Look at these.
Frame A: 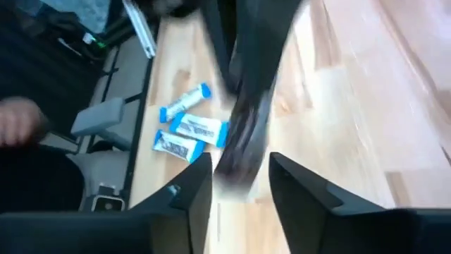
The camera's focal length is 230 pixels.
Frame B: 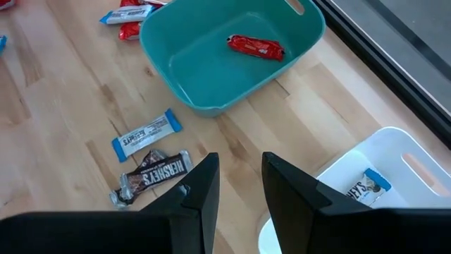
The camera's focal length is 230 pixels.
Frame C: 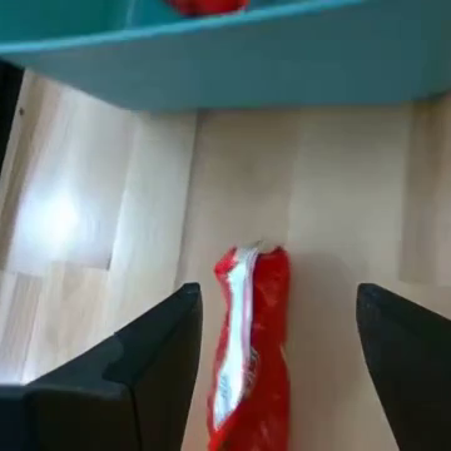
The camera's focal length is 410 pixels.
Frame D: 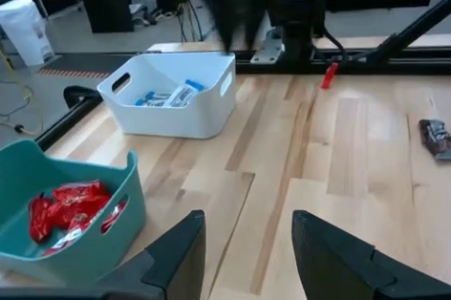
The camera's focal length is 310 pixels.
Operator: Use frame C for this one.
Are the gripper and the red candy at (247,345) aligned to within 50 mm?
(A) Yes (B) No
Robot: A
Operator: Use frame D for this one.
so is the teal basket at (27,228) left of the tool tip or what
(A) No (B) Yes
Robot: B
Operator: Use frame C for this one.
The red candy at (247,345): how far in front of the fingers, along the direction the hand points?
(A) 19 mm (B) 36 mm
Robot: A
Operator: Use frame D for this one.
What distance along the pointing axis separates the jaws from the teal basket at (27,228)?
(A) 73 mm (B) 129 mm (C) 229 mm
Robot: C
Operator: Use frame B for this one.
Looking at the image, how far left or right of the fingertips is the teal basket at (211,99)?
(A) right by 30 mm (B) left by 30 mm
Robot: B
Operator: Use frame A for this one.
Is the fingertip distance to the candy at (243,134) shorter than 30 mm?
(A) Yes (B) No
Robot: A
